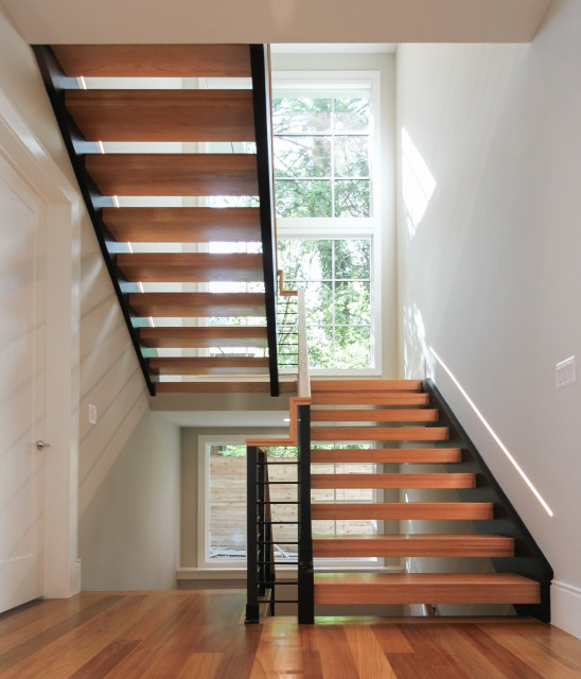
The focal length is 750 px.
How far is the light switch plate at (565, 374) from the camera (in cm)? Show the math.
Endpoints: (565, 358), (566, 386)
Actual size ~ 11.8 cm
Size in pixels = sqrt((566 - 565)**2 + (386 - 358)**2) = 28 px
Depth = focal length * actual size / size in pixels = 750 * 11.8 / 28 = 316.1 cm
